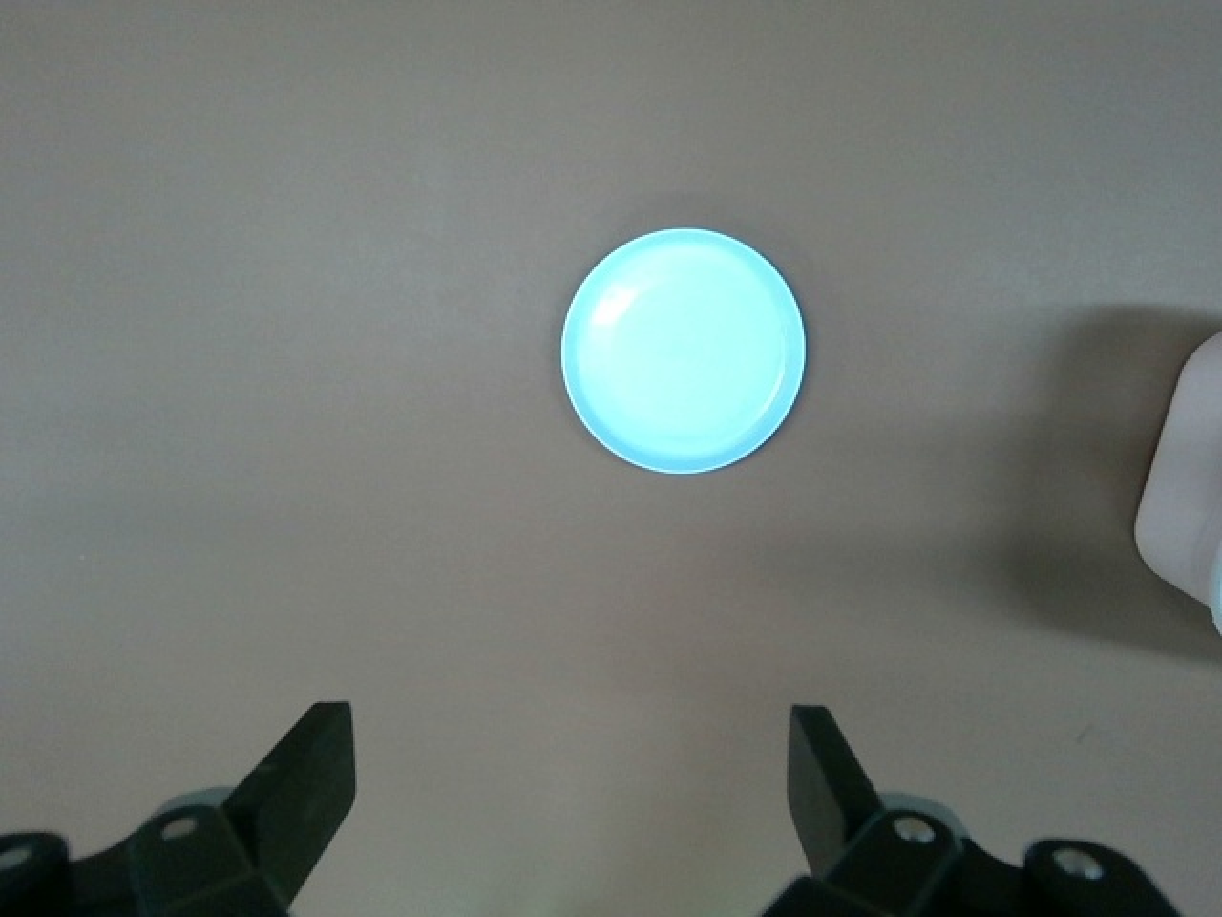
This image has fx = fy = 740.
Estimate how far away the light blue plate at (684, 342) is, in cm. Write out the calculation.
Physical span ≈ 18.5 cm
Edges: (683, 230), (683, 472)
Apparent span = 472 − 230 = 242 px
Depth = focal length × physical span / apparent span = 740 × 18.5 / 242 = 56.6 cm
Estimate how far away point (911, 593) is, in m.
0.593
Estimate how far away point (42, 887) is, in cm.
9.4
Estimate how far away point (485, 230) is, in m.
0.585
